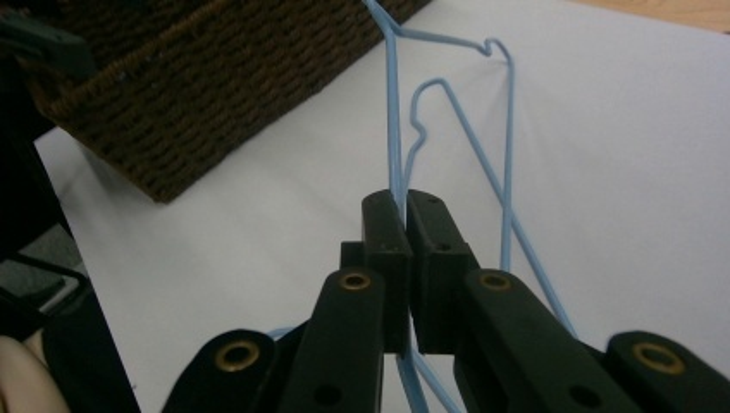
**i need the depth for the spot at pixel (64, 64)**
~8.1 inches

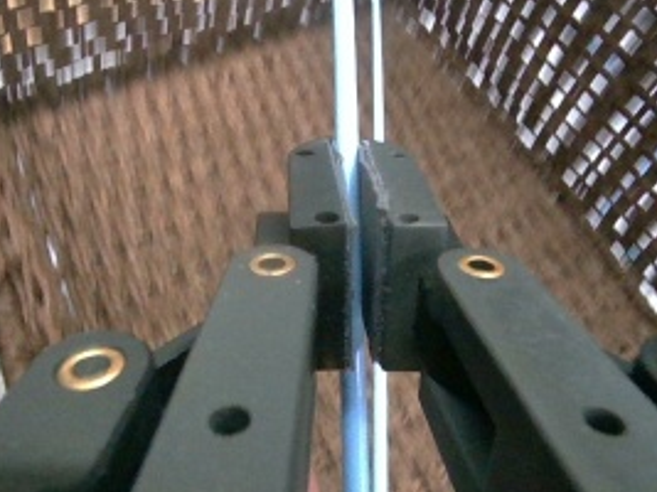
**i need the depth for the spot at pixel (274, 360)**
~2.4 inches

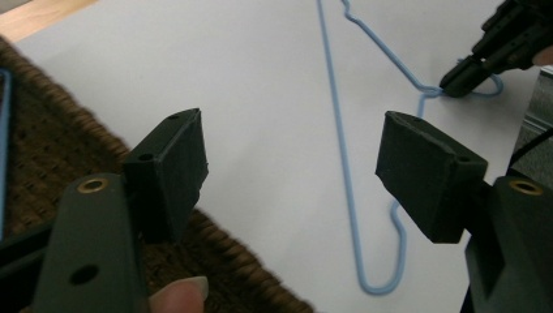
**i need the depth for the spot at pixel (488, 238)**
~2.7 inches

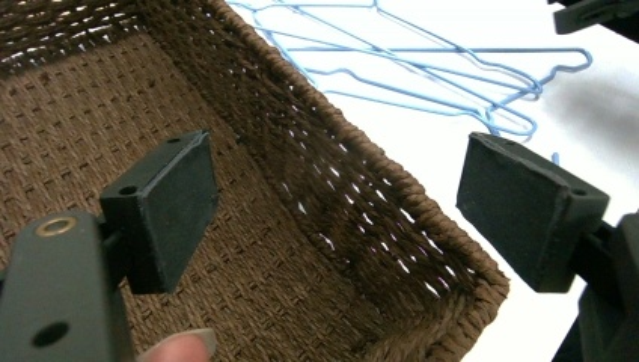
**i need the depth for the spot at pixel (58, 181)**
~9.3 inches

